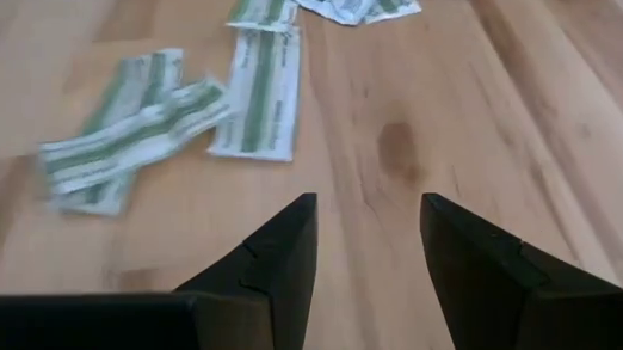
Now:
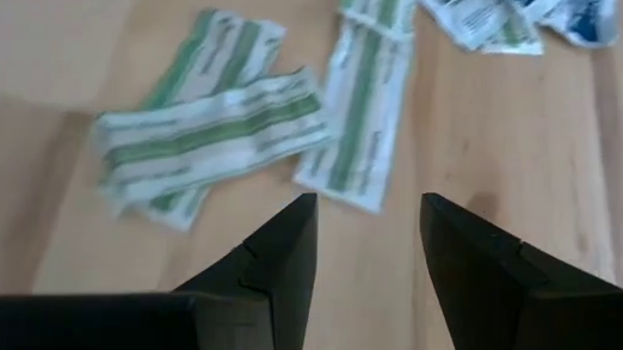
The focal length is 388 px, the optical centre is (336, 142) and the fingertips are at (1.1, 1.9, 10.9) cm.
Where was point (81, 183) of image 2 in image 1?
[30, 200]
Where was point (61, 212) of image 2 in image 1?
[13, 223]
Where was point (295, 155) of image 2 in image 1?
[207, 135]
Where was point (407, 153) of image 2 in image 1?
[311, 110]
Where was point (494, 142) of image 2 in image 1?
[393, 83]
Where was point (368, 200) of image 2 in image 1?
[278, 151]
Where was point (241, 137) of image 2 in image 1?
[160, 134]
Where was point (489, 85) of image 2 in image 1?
[378, 43]
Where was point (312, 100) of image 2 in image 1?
[215, 91]
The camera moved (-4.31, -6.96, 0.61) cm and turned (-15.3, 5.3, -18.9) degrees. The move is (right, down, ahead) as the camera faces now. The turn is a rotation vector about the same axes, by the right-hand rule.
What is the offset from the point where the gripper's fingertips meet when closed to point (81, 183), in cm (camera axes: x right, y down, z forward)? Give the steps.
Same point in image 1: (30, 200)
Lens distortion: small
Corrected for the turn = (30, 200) rotated by (15.3, -5.3, 18.9) degrees = (-29, -23)
Disparity in y = -23 - 183 = -206 px
Pixels from centre = -23 - 142 = -165 px
Depth = (focal length * move down - pixels from centre * move ahead) / disparity = (388 * (-6.96) - (-165) * 0.61) / (-206) = (-2700.48 - (-100.65)) / (-206) = -2599.83 / (-206) = 12.6 cm
Right of the camera = (x - centre x) * depth / focal length = (81 - 336) * 12.6 / 388 = -8.3 cm
Down from the camera = (y - centre y) * depth / focal length = (183 - 142) * 12.6 / 388 = 1.3 cm
Offset = (right, down, depth) - fingertips = (-8.3, 1.3, 12.6) - (1.1, 1.9, 10.9) = (-9.4, -0.6, 1.7) cm
Between the fingers? no
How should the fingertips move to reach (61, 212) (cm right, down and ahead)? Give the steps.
Same point in image 1: (13, 223)
Lens distortion: small
Corrected for the turn = (13, 223) rotated by (15.3, -5.3, 18.9) degrees = (-52, -4)
Disparity in y = -4 - 212 = -216 px
Pixels from centre = -4 - 142 = -146 px
Depth = (focal length * move down - pixels from centre * move ahead) / disparity = (388 * (-6.96) - (-146) * 0.61) / (-216) = (-2700.48 - (-89.06)) / (-216) = -2611.42 / (-216) = 12.1 cm
Right of the camera = (x - centre x) * depth / focal length = (61 - 336) * 12.1 / 388 = -8.6 cm
Down from the camera = (y - centre y) * depth / focal length = (212 - 142) * 12.1 / 388 = 2.2 cm
Offset = (right, down, depth) - fingertips = (-8.6, 2.2, 12.1) - (1.1, 1.9, 10.9) = (-9.7, 0.3, 1.2) cm
Between the fingers? no
